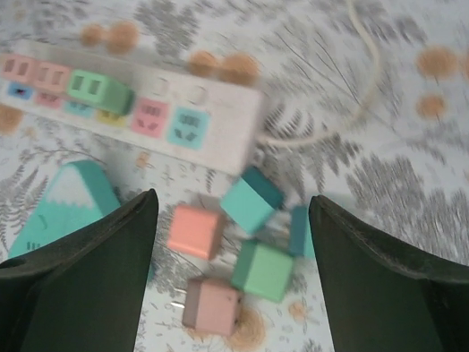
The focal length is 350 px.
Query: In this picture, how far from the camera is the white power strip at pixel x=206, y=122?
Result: about 31.6 centimeters
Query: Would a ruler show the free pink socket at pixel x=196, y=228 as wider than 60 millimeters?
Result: no
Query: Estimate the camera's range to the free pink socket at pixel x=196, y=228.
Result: about 30.7 centimeters
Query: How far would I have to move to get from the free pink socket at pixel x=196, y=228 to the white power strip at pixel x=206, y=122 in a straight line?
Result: about 9.4 centimeters
